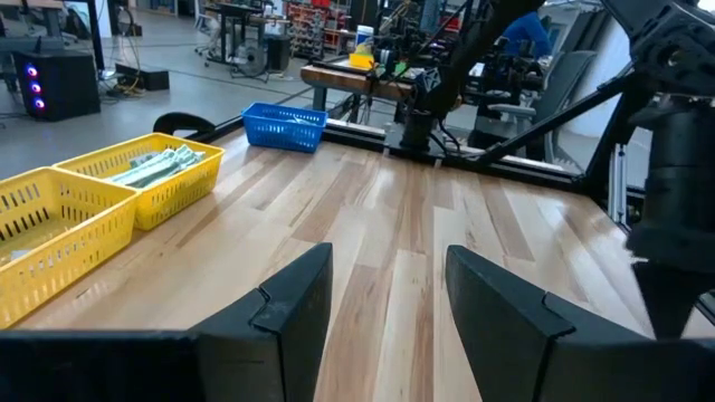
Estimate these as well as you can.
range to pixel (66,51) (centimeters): 269.9
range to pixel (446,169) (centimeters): 72.6
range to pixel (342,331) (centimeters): 30.9
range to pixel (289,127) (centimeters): 65.3
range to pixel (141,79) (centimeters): 353.2
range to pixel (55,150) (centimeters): 222.4
